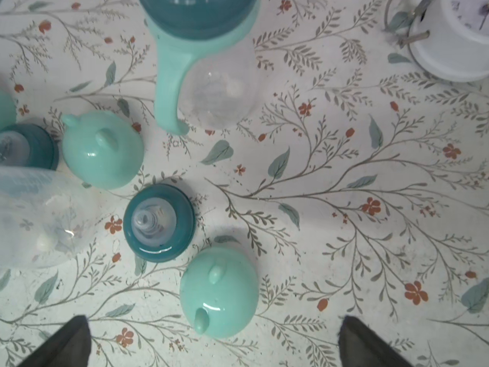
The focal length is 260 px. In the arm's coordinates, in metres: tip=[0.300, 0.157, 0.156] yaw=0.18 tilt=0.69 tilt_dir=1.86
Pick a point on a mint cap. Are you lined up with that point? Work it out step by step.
Mint cap: pixel (219, 291)
Going straight down, the gripper lands at: (228, 292)
Error right in the picture ~ -0.007 m
Error up in the picture ~ 0.000 m
Picture right, in the arm's axes = (cos(yaw), sin(yaw)) = (cos(0.18), sin(0.18)) = (0.984, 0.179)
Picture up, in the arm's axes = (-sin(yaw), cos(yaw)) = (-0.179, 0.984)
Move = error right * picture right + error up * picture up = -0.007 * (0.984, 0.179) + 0.000 * (-0.179, 0.984) = (-0.007, -0.001) m
New position = tip + move = (0.300, 0.157) + (-0.007, -0.001) = (0.293, 0.156) m
Length of the move = sqrt((-0.007)**2 + (-0.001)**2) = 0.007 m
Lined up (within 0.02 m)? 0.007 < 0.02, so yes
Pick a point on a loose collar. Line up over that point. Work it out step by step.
Loose collar: pixel (159, 221)
Going straight down, the gripper lands at: (228, 292)
Error right in the picture ~ -0.061 m
Error up in the picture ~ 0.050 m
Picture right, in the arm's axes = (cos(yaw), sin(yaw)) = (cos(0.18), sin(0.18)) = (0.984, 0.179)
Picture up, in the arm's axes = (-sin(yaw), cos(yaw)) = (-0.179, 0.984)
Move = error right * picture right + error up * picture up = -0.061 * (0.984, 0.179) + 0.050 * (-0.179, 0.984) = (-0.069, 0.038) m
New position = tip + move = (0.300, 0.157) + (-0.069, 0.038) = (0.231, 0.195) m
Length of the move = sqrt((-0.069)**2 + 0.038**2) = 0.079 m
Lined up before moving (within 0.02 m)? 0.079 >= 0.02, so no
